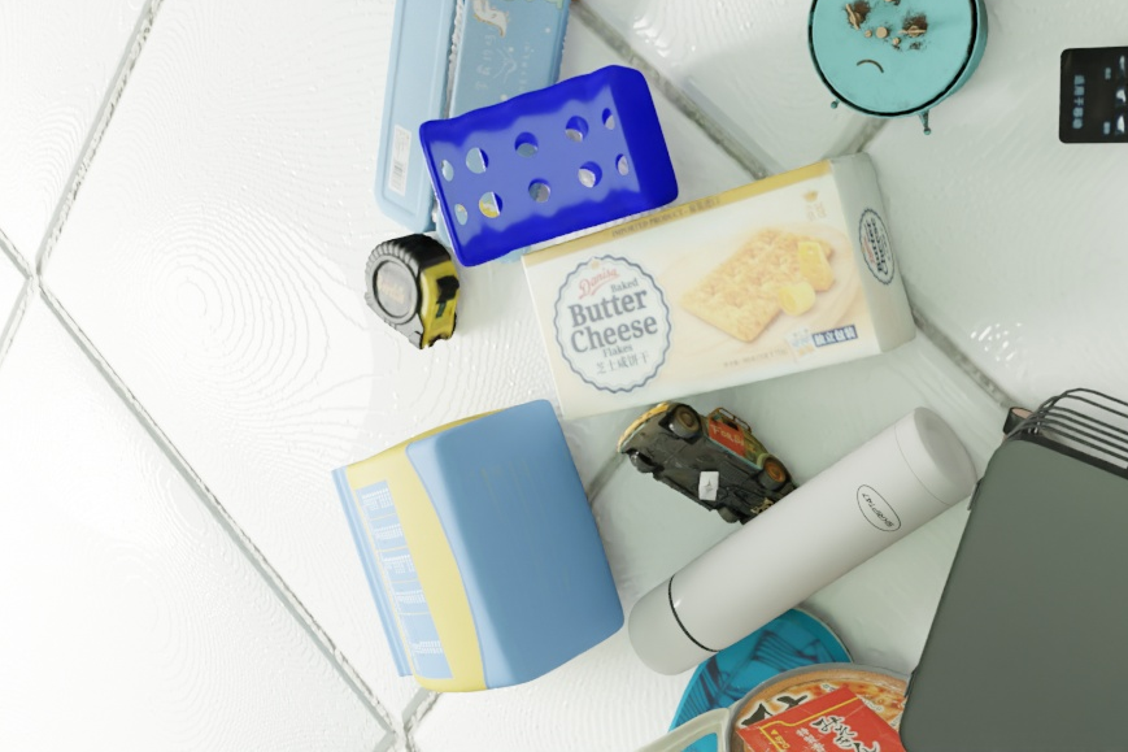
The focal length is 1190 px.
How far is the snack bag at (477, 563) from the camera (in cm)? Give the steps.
Edge pixels: (444, 426), (529, 682)
Real size parallel to the image plane ≈ 17.3 cm
Size in pixels = √((529 − 444)² + (682 − 426)²) = 270 px
Distance from the camera = focal length × real size / size in pixels = 1190 × 17.3 / 270 = 76.2 cm
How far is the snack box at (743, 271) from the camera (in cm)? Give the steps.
Edge pixels: (542, 338), (894, 248)
Real size parallel to the image plane ≈ 20.3 cm
Size in pixels = √((894 − 542)² + (338 − 248)²) = 363 px
Distance from the camera = focal length × real size / size in pixels = 1190 × 20.3 / 363 = 66.5 cm
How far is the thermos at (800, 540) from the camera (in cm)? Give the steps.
Edge pixels: (637, 657), (959, 441)
Real size parallel to the image plane ≈ 21.4 cm
Size in pixels = √((959 − 637)² + (657 − 441)²) = 388 px
Distance from the camera = focal length × real size / size in pixels = 1190 × 21.4 / 388 = 65.6 cm
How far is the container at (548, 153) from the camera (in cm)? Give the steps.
Edge pixels: (435, 197), (660, 127)
Real size parallel to the image plane ≈ 13.3 cm
Size in pixels = √((660 − 435)² + (197 − 127)²) = 236 px
Distance from the camera = focal length × real size / size in pixels = 1190 × 13.3 / 236 = 67.1 cm
